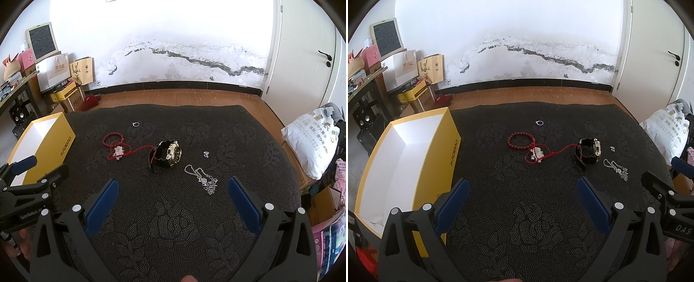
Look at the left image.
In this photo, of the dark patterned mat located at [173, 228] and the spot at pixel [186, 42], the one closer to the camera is the dark patterned mat located at [173, 228].
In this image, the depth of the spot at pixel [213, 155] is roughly thirty-two centimetres.
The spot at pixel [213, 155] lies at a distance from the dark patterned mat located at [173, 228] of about twenty centimetres.
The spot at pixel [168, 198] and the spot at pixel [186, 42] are one hundred fifty-one centimetres apart.
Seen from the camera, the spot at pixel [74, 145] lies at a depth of thirty-five centimetres.
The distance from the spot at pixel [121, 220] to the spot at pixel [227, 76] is one hundred seventy-two centimetres.
